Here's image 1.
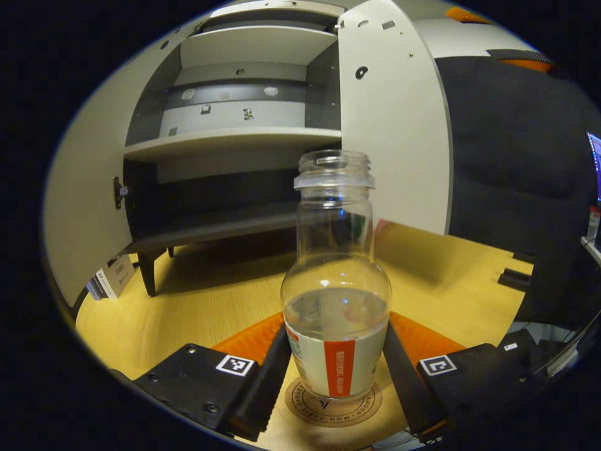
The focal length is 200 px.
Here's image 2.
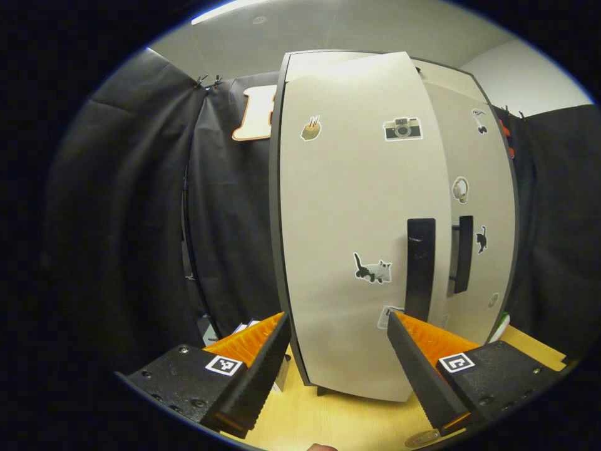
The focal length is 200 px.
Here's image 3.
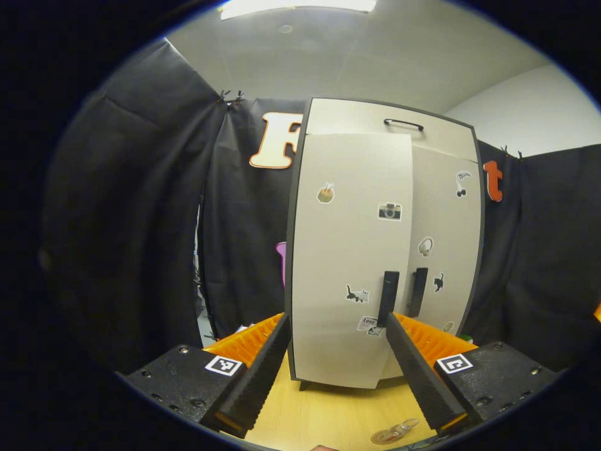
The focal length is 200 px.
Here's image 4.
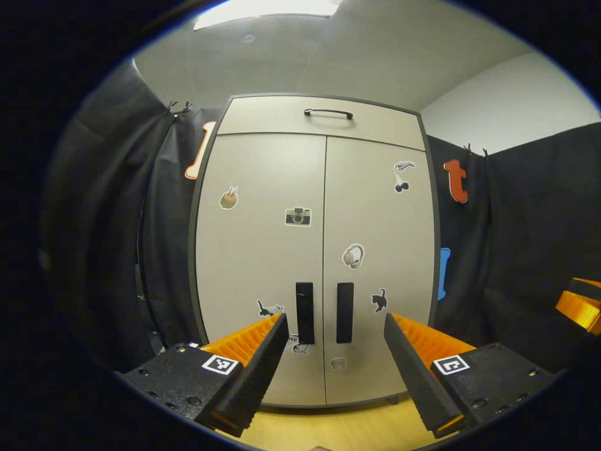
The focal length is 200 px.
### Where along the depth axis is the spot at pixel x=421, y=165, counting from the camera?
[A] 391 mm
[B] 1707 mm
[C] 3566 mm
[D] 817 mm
[A]

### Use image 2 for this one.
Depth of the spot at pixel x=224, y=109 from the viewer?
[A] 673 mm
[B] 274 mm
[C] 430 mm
[A]

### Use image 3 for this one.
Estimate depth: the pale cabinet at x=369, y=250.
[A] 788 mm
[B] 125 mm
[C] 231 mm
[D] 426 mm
[D]

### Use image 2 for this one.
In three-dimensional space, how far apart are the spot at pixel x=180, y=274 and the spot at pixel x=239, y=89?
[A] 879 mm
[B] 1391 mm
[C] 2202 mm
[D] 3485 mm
[A]

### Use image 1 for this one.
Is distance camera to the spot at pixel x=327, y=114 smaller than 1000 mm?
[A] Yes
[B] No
[A]

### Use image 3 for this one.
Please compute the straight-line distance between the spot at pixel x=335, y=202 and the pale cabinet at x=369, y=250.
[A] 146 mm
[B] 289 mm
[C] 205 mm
[A]

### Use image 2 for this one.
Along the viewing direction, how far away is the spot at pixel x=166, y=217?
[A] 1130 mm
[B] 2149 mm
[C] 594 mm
[C]

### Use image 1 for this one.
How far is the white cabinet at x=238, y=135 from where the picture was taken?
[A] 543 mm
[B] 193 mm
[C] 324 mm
[C]

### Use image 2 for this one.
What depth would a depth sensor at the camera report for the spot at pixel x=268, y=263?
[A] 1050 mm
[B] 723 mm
[B]

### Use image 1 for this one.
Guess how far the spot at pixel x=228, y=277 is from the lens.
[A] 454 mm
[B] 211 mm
[A]

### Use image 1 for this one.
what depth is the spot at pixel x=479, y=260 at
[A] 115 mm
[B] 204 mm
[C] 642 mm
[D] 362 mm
[D]

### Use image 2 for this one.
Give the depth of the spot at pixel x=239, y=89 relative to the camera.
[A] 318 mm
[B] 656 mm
[B]

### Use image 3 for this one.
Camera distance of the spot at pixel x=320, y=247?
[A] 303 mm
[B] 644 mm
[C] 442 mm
[C]

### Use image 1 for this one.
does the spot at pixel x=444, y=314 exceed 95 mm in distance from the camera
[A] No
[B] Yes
[B]

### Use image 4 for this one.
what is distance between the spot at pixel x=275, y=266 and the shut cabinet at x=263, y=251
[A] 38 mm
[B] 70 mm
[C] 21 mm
[A]

